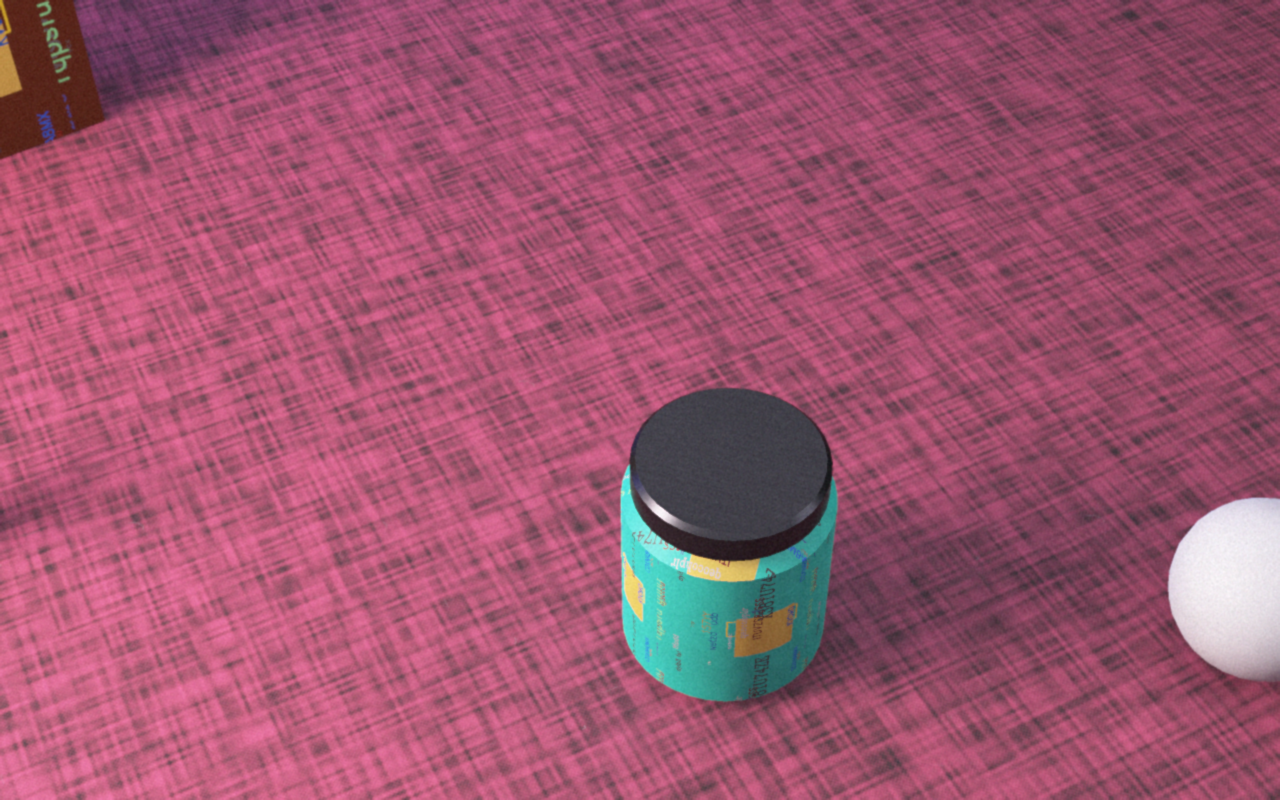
1. Tell me the depth offset from the jar at (727, 543) to pixel (602, 542).
12 centimetres.
2. Estimate the distance from the camera to pixel (719, 577).
63 centimetres.
3. camera distance: pixel (432, 505) less than pixel (705, 558)?
Nope.
4. Distance of pixel (229, 576) from the lens?
73 centimetres.
